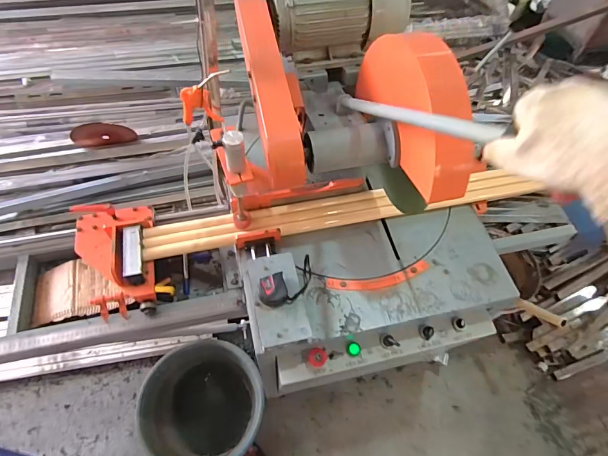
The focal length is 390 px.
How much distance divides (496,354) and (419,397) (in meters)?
0.39

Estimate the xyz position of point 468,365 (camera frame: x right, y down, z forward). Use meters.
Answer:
(0.654, 0.549, 1.566)

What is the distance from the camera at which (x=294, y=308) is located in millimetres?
827

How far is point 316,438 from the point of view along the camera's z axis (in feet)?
4.49

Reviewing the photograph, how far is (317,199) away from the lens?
3.210 feet

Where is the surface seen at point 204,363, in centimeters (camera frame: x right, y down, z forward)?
(-36.2, 49.4, 142.4)

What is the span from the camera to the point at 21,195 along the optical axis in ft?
5.47

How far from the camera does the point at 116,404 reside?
1.41 m

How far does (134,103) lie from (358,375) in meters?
1.74

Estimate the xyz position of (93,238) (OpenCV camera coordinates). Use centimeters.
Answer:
(-50.6, 2.5, 93.0)

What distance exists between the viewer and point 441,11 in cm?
250.2

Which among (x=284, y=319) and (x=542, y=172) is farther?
(x=284, y=319)

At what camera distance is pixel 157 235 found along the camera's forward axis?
927mm

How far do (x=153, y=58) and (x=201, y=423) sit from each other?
178.7 cm

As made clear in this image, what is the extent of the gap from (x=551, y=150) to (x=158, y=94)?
2.12m

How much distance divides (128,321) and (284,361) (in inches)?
14.57

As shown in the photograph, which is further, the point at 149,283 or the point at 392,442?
the point at 392,442

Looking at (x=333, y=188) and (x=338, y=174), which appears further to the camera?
(x=338, y=174)

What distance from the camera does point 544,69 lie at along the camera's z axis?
7.048ft

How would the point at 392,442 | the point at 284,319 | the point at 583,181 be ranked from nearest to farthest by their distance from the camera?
the point at 583,181, the point at 284,319, the point at 392,442

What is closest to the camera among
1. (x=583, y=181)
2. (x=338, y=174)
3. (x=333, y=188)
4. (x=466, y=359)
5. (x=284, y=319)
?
(x=583, y=181)

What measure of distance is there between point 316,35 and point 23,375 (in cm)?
152.7

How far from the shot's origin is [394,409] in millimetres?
1444
